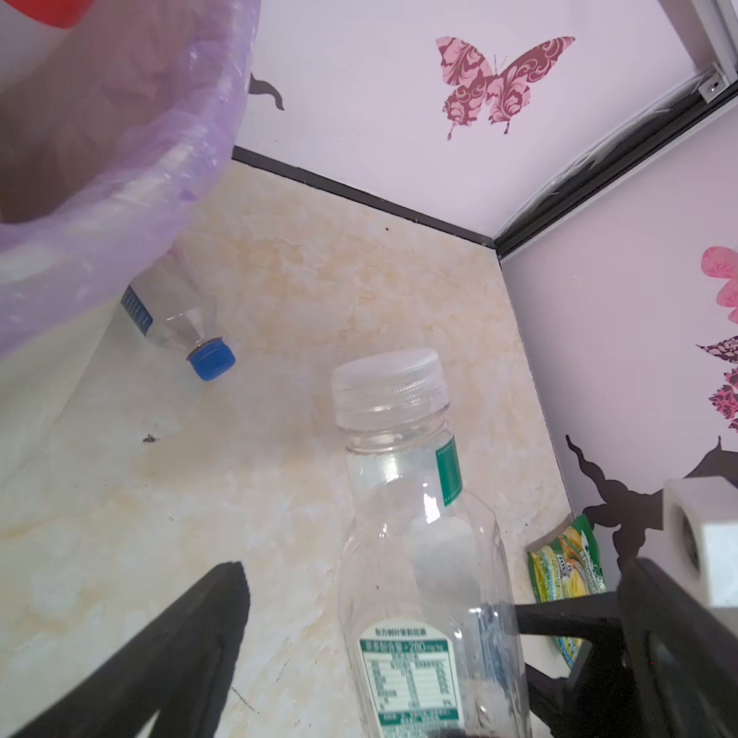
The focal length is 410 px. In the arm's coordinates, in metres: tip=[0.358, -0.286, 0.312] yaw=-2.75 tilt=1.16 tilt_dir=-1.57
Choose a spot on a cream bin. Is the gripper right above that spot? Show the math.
Cream bin: pixel (24, 268)
Where the gripper would land: (147, 612)
Offset right in the image ≈ -0.086 m
Offset up in the image ≈ 0.041 m
Image right, in the arm's axes = (cos(yaw), sin(yaw)) = (cos(-2.75), sin(-2.75)) = (-0.924, -0.382)
Image up, in the arm's axes = (-sin(yaw), cos(yaw)) = (0.382, -0.924)
Move = offset right × image right + offset up × image up = -0.086 × (-0.924, -0.382) + 0.041 × (0.382, -0.924) = (0.095, -0.005) m
Target = tip + move = (0.358, -0.286) + (0.095, -0.005) = (0.453, -0.291) m
Distance to move = √(0.095² + (-0.005)²) = 0.095 m
Lined up (within 0.02 m)? 0.095 ≥ 0.02, so no
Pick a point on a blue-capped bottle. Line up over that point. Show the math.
Blue-capped bottle: pixel (181, 320)
Where the gripper would land: (147, 612)
Offset right in the image ≈ -0.042 m (as if seen from straight overhead; perspective puts the point's pixel right of the landing spot)
Offset up in the image ≈ 0.184 m
Image right, in the arm's axes = (cos(yaw), sin(yaw)) = (cos(-2.75), sin(-2.75)) = (-0.924, -0.382)
Image up, in the arm's axes = (-sin(yaw), cos(yaw)) = (0.382, -0.924)
Move = offset right × image right + offset up × image up = -0.042 × (-0.924, -0.382) + 0.184 × (0.382, -0.924) = (0.109, -0.154) m
Target = tip + move = (0.358, -0.286) + (0.109, -0.154) = (0.467, -0.440) m
Distance to move = √(0.109² + (-0.154)²) = 0.189 m
Lined up before the move (within 0.02 m)? 0.189 ≥ 0.02, so no
